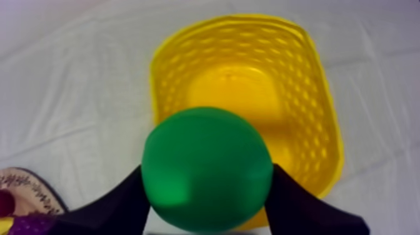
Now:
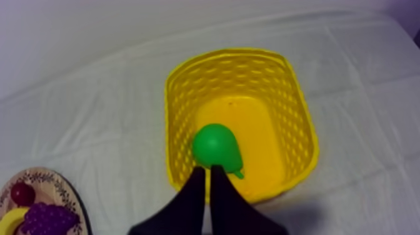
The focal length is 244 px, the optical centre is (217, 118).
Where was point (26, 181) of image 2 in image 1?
[2, 185]
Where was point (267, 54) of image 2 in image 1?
[282, 24]
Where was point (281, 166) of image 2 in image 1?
[289, 154]
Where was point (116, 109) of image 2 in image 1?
[88, 86]
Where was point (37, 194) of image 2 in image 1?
[16, 200]
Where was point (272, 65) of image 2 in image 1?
[286, 37]
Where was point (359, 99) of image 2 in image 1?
[372, 73]
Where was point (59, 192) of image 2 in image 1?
[39, 197]
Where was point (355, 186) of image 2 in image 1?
[364, 174]
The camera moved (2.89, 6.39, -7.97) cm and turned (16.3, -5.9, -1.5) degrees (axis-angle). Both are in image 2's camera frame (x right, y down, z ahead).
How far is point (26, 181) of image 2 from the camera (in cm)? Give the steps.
Match in image 1: (2, 185)
Lens distortion: too large to triangulate
Estimated depth ≈ 36.5 cm
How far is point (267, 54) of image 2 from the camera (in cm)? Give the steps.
Match in image 1: (282, 24)
Lens distortion: too large to triangulate
Estimated depth ≈ 34.8 cm
